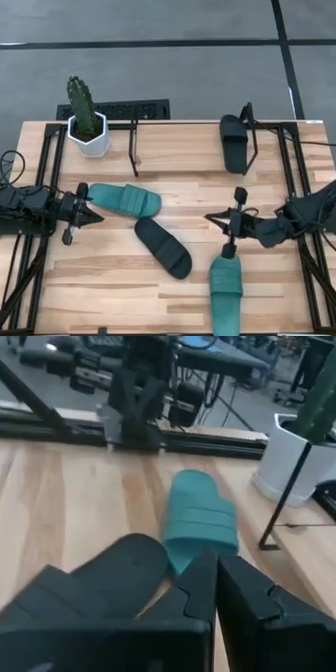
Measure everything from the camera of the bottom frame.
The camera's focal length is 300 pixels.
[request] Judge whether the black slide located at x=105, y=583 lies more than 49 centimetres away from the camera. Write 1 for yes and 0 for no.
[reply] 0
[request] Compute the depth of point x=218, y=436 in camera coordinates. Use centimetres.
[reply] Roughly 75.5 centimetres.
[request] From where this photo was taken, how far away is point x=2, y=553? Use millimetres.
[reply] Roughly 367 millimetres.
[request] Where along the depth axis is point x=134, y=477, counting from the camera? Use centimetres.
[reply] Roughly 56.0 centimetres.
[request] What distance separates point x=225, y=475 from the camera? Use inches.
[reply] Roughly 25.0 inches.
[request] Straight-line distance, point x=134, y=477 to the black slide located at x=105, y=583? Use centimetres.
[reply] Roughly 27.6 centimetres.
